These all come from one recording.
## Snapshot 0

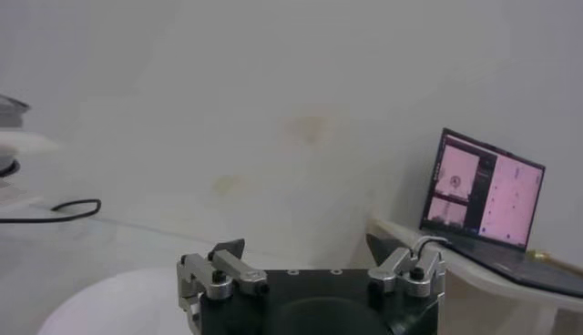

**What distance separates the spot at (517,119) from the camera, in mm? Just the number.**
827

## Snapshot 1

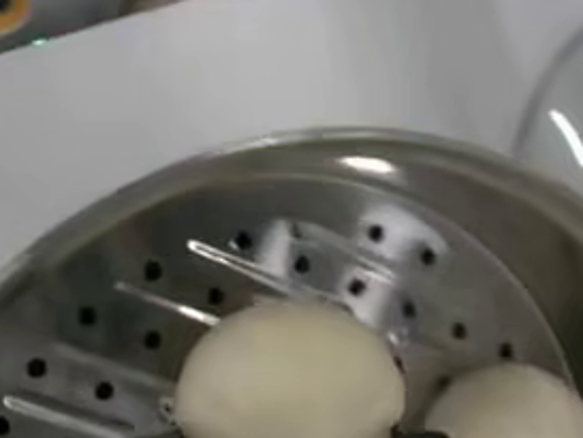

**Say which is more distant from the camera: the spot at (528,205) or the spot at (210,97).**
spot at (210,97)

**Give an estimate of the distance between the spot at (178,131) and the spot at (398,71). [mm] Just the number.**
143

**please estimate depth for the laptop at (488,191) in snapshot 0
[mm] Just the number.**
742

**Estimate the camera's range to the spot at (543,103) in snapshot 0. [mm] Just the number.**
838

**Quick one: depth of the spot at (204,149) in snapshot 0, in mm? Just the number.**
659

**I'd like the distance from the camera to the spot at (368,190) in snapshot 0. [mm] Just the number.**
755

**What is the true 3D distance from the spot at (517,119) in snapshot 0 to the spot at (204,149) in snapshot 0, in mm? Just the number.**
833

